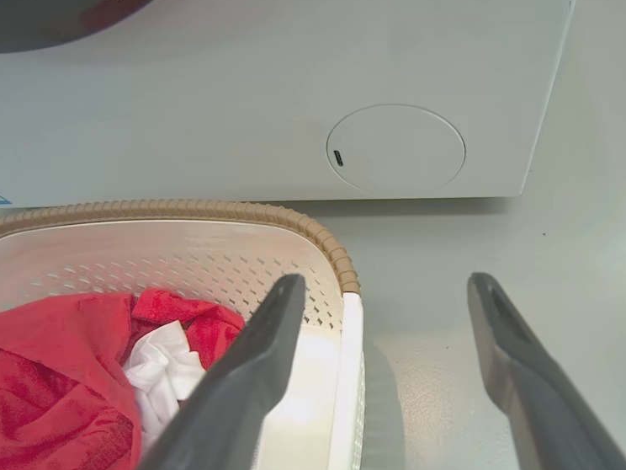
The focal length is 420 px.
Estimate the distance that separates the spot at pixel (155, 133) and the spot at pixel (69, 144). Measure in centimeters. Digits only. Answer: 7.9
How far does the spot at pixel (534, 417) lie from the point of view of this shot? Measure in centimeters. Digits only. Answer: 6.3
Which has the larger depth value, the spot at pixel (421, 1) or the spot at pixel (155, 133)? Answer: spot at pixel (155, 133)
Which lies at a shorter distance from the camera: the spot at pixel (267, 183) or the spot at pixel (23, 423)? Answer: spot at pixel (23, 423)
